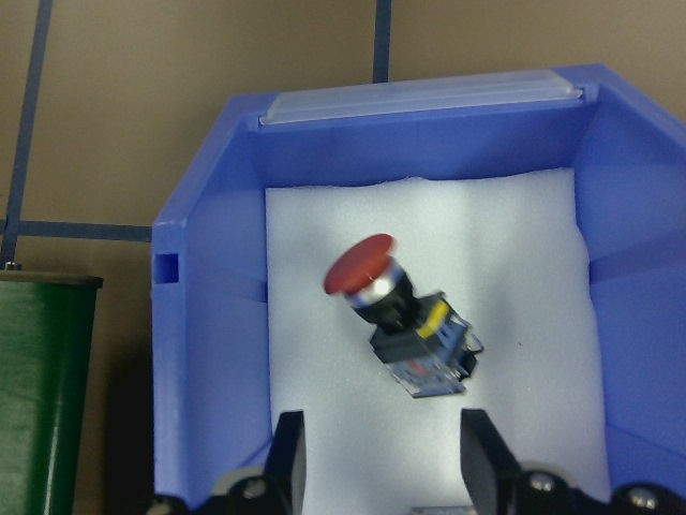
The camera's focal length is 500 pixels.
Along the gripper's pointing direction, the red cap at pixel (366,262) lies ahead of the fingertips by 7.3 centimetres.
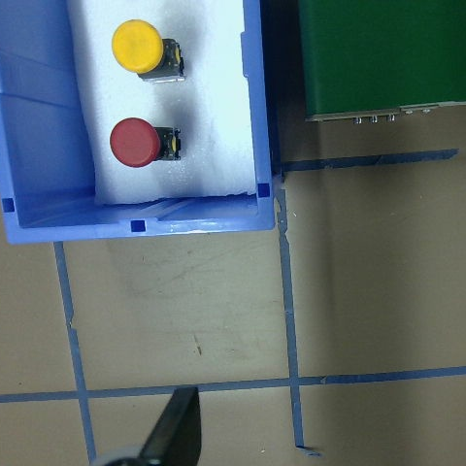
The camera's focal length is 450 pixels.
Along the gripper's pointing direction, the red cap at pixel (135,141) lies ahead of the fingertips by 20.3 centimetres.
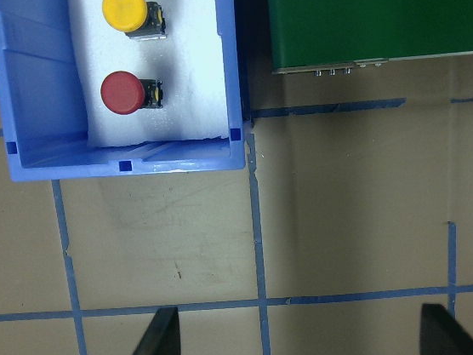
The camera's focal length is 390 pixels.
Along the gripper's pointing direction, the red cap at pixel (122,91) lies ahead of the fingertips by 20.4 centimetres.
